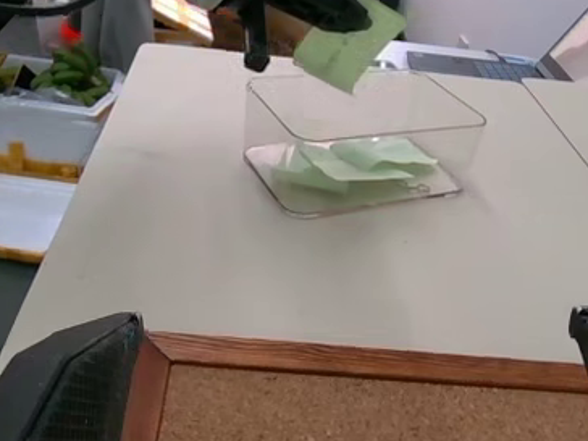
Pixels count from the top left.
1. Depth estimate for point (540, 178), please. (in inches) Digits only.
19.5
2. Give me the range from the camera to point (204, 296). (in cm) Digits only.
33.0
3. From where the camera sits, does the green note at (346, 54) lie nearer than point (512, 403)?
no
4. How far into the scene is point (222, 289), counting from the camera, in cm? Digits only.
33.7
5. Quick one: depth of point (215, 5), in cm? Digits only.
38.2
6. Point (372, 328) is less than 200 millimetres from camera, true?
no
